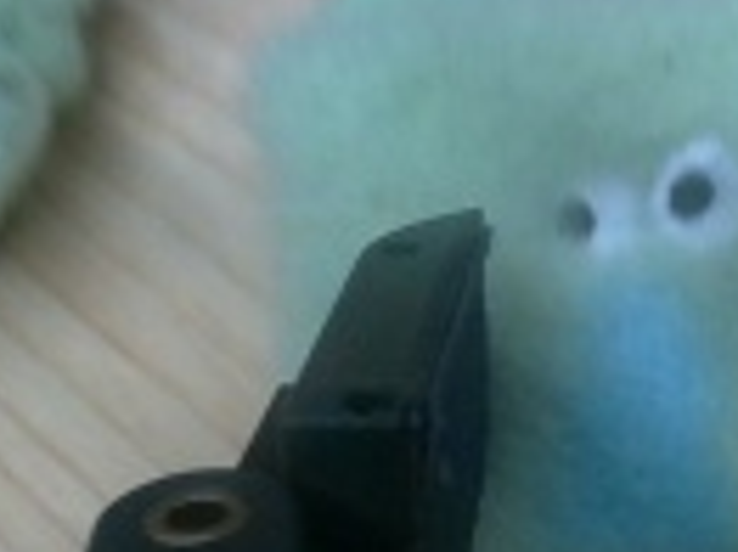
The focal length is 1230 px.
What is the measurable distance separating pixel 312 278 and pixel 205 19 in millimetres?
62

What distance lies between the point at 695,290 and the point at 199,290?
64mm

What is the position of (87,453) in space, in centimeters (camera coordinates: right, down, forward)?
(-2.8, 1.8, 13.1)

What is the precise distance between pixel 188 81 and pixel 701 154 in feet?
0.25

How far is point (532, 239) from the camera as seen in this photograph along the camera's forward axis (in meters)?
0.10

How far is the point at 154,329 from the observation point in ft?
0.45

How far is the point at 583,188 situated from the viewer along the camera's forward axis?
0.314ft

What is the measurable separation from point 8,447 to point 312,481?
0.07 metres

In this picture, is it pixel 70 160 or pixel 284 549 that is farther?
pixel 70 160

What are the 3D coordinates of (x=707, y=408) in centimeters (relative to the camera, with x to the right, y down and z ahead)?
(2.5, 1.0, 8.8)

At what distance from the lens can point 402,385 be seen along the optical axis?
7.4 centimetres

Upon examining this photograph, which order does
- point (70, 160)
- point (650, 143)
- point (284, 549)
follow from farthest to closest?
point (70, 160) → point (650, 143) → point (284, 549)

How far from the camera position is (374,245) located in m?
0.09

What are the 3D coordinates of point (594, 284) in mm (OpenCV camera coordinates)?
(17, 1, 93)

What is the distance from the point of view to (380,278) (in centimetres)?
8.8

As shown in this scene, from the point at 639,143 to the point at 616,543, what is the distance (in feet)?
0.10

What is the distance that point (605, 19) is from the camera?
0.10 meters

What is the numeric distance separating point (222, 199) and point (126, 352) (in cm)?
2.0

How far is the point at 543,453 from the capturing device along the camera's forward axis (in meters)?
0.09

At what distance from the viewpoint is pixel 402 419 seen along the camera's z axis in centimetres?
7.1

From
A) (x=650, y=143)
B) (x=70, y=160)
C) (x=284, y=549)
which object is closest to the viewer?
(x=284, y=549)

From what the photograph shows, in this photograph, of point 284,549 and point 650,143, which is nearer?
point 284,549
